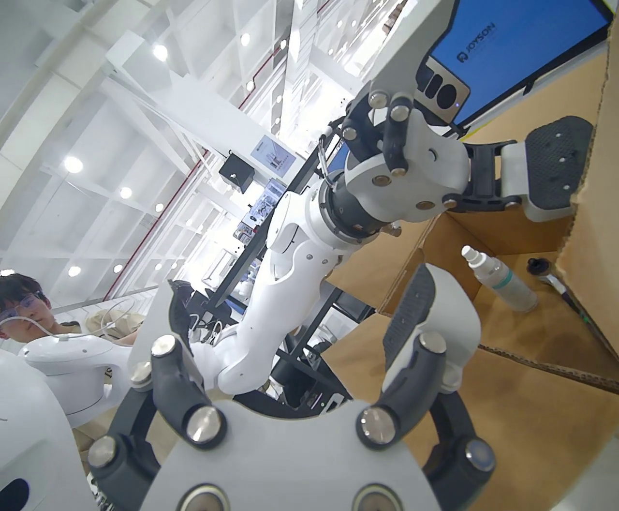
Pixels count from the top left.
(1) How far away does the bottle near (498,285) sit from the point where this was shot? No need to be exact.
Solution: 12 in
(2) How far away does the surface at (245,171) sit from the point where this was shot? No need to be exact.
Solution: 152 in
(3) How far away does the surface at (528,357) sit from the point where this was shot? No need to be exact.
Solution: 12 in
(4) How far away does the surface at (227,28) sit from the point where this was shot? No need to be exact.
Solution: 150 in
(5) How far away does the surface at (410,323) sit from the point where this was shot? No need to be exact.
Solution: 3 in
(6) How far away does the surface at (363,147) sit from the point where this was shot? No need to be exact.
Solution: 5 in
